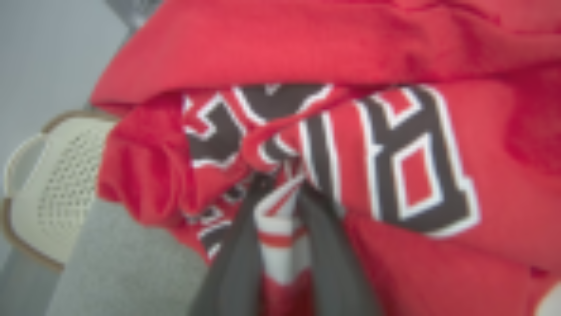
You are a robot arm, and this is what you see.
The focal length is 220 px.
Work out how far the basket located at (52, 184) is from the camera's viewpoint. 385 mm
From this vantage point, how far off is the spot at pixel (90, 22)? 421 mm
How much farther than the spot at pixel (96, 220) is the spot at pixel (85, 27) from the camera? 319 mm
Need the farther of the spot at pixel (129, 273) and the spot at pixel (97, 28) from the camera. The spot at pixel (97, 28)
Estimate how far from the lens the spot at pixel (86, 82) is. 444 mm
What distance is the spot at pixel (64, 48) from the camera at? 387 mm
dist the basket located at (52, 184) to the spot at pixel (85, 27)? 319 mm
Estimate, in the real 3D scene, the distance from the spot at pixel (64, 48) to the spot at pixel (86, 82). 76 mm
